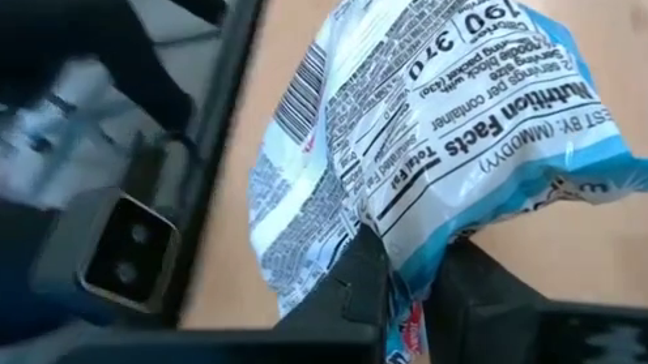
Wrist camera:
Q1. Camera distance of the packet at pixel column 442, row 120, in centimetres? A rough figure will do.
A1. about 9 centimetres

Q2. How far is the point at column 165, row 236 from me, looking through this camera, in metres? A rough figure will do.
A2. about 0.20 metres

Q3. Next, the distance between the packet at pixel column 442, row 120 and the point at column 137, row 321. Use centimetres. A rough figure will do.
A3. about 17 centimetres

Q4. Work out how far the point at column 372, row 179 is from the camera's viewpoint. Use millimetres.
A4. about 98 millimetres

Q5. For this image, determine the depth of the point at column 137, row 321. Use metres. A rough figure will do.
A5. about 0.19 metres

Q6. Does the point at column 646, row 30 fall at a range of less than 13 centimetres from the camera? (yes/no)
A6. no

